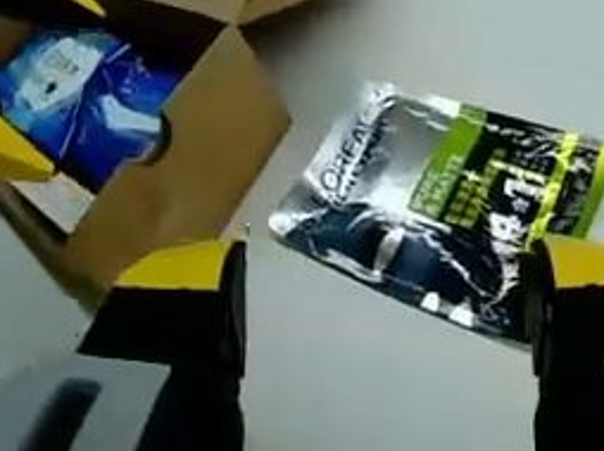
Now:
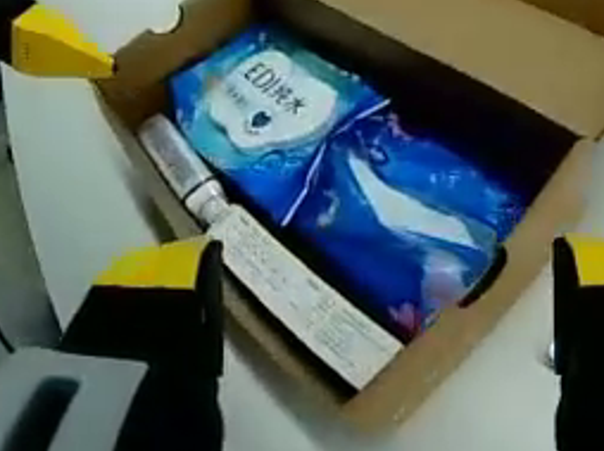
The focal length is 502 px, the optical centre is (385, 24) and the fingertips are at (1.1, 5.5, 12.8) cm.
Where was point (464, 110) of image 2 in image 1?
[193, 44]
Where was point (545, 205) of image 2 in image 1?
[196, 78]
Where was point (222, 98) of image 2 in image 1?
[29, 83]
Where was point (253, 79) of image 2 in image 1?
[49, 62]
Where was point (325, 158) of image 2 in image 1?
[83, 99]
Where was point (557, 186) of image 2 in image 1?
[205, 63]
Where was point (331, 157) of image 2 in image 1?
[87, 97]
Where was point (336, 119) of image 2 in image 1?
[94, 70]
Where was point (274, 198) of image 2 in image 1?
[54, 138]
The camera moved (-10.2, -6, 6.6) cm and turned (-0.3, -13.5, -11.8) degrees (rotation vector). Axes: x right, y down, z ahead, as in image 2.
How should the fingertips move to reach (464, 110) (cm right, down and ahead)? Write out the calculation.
In image 1: (193, 44)
Lens distortion: too large to triangulate
Depth ≈ 25.6 cm
Right of the camera = (x - centre x) × depth / focal length = (464 - 385) × 25.6 / 502 = 4.0 cm
Down from the camera = (y - centre y) × depth / focal length = (110 - 24) × 25.6 / 502 = 4.4 cm
From the fingertips = (right, down, depth) - fingertips = (4.0, 4.4, 25.6) - (1.1, 5.5, 12.8) = (2.9, -1.1, 12.8) cm
Would the fingertips close on that exact spot? no
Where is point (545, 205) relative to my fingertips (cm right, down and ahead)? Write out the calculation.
In image 1: (196, 78)
Lens distortion: too large to triangulate
Depth ≈ 18.1 cm
Right of the camera ≈ 6.3 cm
Down from the camera ≈ 7.1 cm
From the fingertips = (right, down, depth) - fingertips = (6.3, 7.1, 18.1) - (1.1, 5.5, 12.8) = (5.2, 1.6, 5.3) cm
Would the fingertips close on that exact spot? no
